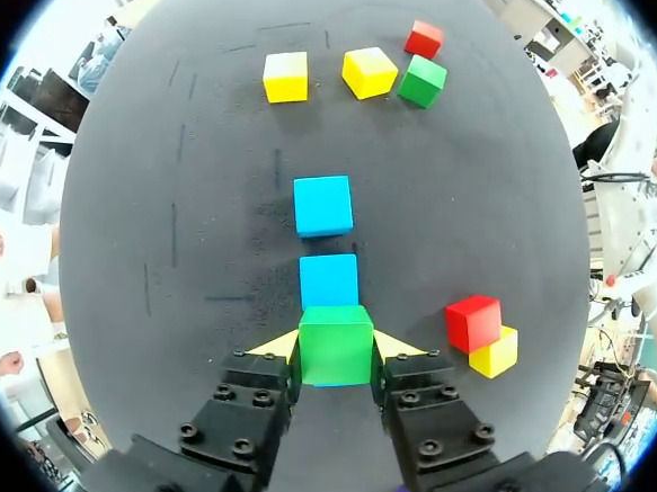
What distance is the point at x=186, y=148 from the camera at?
156 millimeters

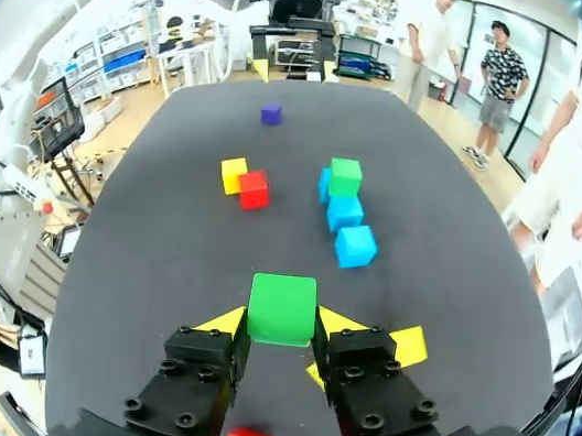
What distance is the green cube near x=282, y=305 from the camera at?
93 millimeters

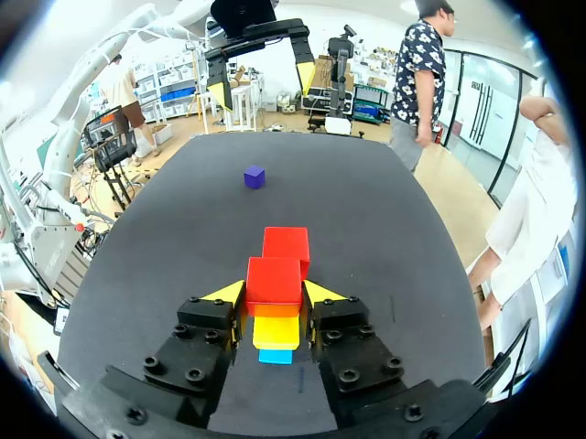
What distance is the point at x=396, y=301 from the camera at?
200 millimeters

